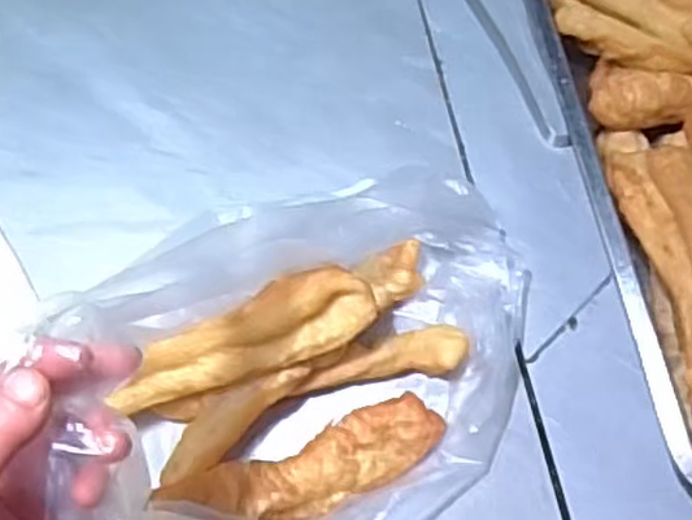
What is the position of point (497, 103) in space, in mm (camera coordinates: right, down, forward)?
(113, -116, 626)

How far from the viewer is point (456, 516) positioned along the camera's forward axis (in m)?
0.518

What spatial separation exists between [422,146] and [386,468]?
9.38 inches

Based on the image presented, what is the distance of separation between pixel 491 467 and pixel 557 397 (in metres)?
0.064

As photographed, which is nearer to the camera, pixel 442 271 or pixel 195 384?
pixel 195 384

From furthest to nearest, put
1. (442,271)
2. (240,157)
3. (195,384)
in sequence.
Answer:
(240,157) > (442,271) > (195,384)

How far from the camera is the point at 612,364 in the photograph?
21.73 inches

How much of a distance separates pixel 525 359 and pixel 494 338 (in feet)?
0.103

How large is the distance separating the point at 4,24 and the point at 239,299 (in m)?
0.344

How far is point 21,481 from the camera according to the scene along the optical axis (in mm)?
321

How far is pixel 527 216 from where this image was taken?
0.593m

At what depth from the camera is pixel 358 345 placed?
0.539m

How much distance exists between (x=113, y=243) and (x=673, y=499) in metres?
0.413

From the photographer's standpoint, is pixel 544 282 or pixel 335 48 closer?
pixel 544 282

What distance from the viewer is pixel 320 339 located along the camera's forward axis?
0.503m

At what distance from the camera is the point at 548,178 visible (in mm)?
602

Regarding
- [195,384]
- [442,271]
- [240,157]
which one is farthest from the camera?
[240,157]

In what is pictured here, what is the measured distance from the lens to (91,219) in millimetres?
609

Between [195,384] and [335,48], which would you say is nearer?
[195,384]

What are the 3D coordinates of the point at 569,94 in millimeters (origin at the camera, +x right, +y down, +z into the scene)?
(153, -113, 575)

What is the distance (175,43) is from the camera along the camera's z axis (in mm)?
667

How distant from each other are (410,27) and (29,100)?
0.299 m

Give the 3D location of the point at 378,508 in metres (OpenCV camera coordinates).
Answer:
(0.019, 0.149, 0.498)
